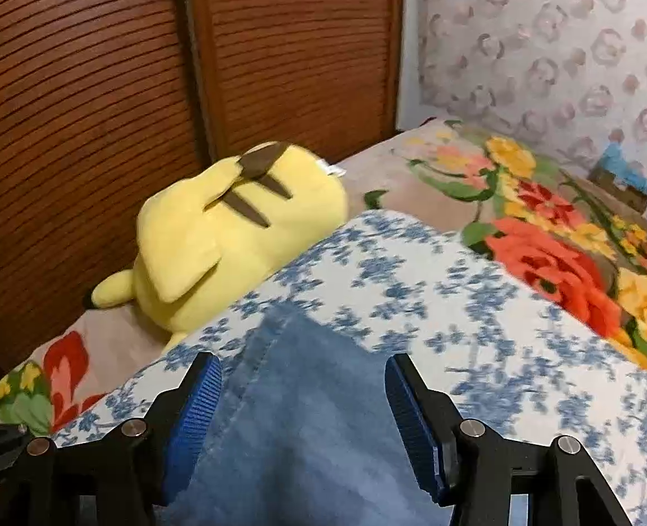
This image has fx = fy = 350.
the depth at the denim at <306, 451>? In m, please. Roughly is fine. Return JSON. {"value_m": 0.21}
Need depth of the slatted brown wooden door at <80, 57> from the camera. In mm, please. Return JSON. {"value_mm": 400}
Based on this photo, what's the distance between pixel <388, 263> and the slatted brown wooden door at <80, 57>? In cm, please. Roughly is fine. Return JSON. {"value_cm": 56}
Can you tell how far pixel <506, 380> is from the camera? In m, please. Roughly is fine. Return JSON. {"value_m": 0.28}
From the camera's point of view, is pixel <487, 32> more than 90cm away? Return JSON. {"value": true}
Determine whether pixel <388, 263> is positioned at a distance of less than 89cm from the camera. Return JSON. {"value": true}
